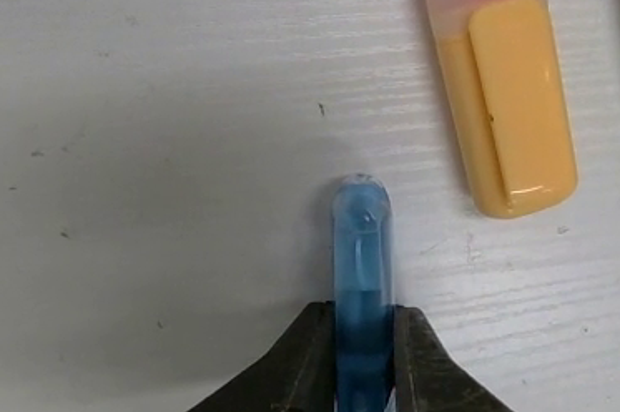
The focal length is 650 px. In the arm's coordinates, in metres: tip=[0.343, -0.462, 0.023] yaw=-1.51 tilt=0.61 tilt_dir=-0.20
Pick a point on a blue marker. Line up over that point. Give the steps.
Blue marker: at (364, 399)
Going straight down, the gripper lands at: (368, 317)
Gap right in the image: about -0.004 m
Gap up in the image: about -0.012 m
Image right, in the arm's axes = (cos(yaw), sin(yaw)) = (cos(-1.51), sin(-1.51)) = (0.061, -0.998)
Image up, in the arm's axes = (-sin(yaw), cos(yaw)) = (0.998, 0.061)
Move = gap right * image right + gap up * image up = -0.004 * (0.061, -0.998) + (-0.012) * (0.998, 0.061) = (-0.012, 0.003) m
Target = tip + move = (0.343, -0.462) + (-0.012, 0.003) = (0.331, -0.459) m
Length of the move = sqrt((-0.012)^2 + 0.003^2) = 0.012 m
Lined up before moving (within 0.02 m)? 0.012 < 0.02, so yes
